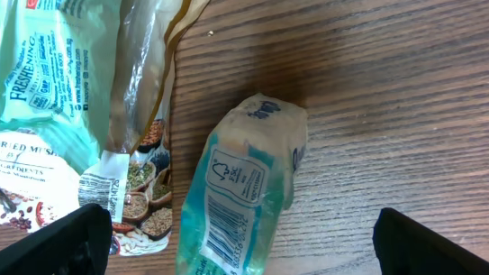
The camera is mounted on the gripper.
**Is the fingertip distance to the green packet at (35, 4) shorter than 5 centimetres? True or false?**
False

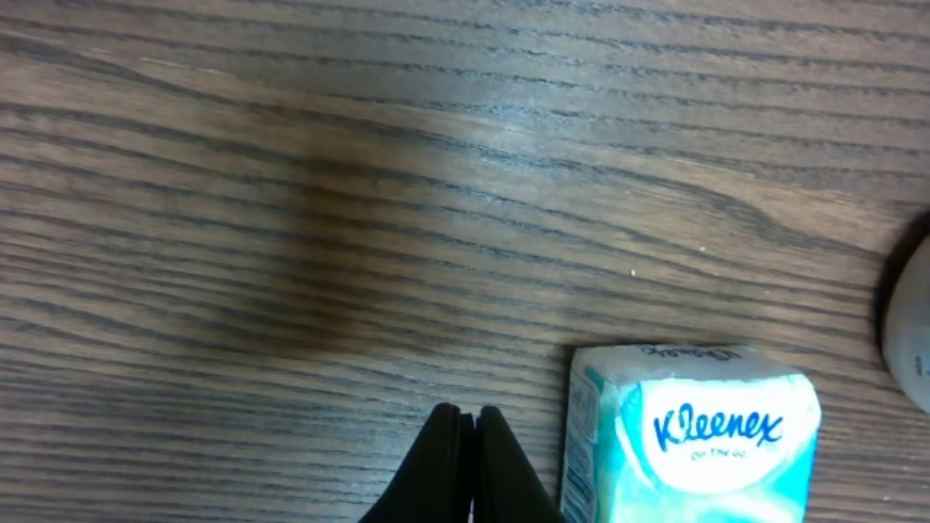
**Is the fingertip distance to the Kleenex tissue pack at (695, 419) shorter than 3 centimetres? True or false?**
False

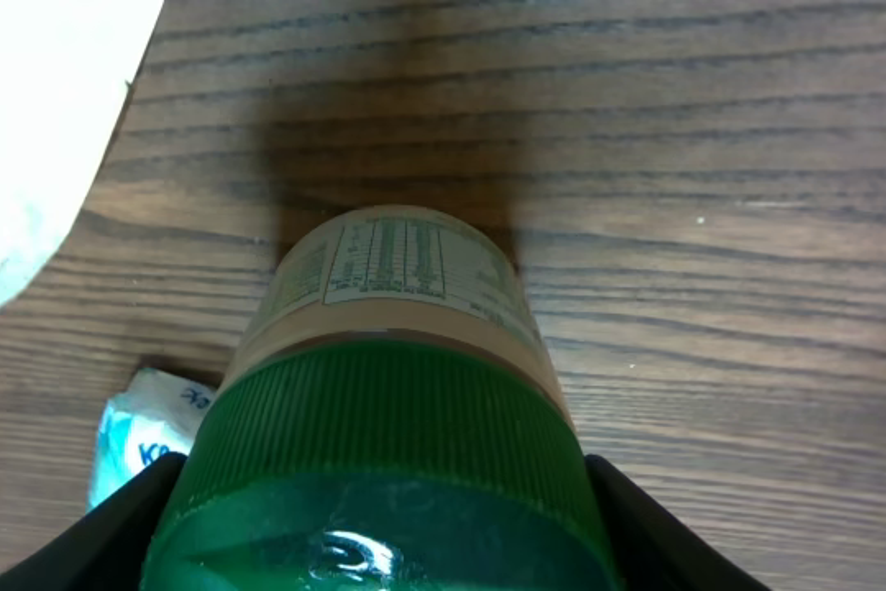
**Is the fingertip distance to the green lid at (383, 475) shorter than 2 centimetres? True or false?**
False

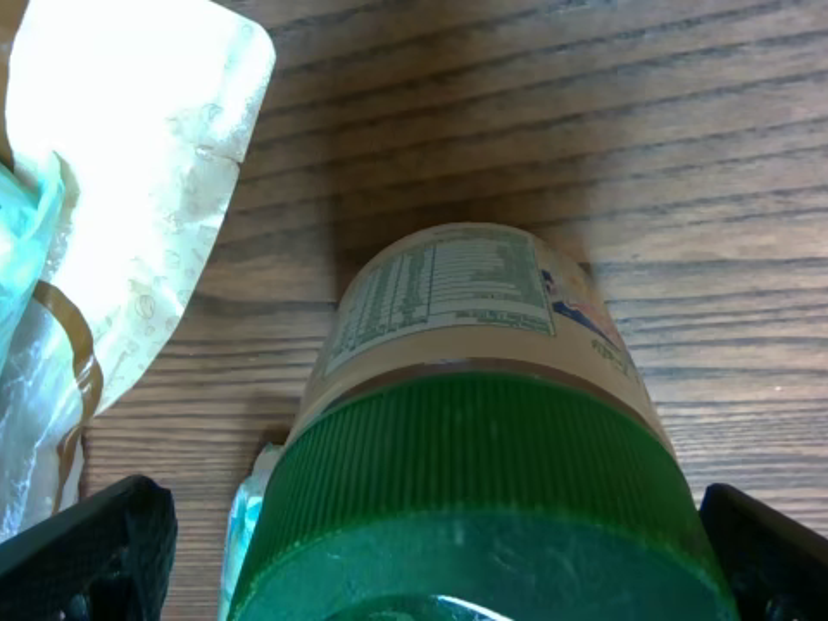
**Is the fingertip distance to the green lid at (476, 489) shorter than 4.8 centimetres? True or false?**
True

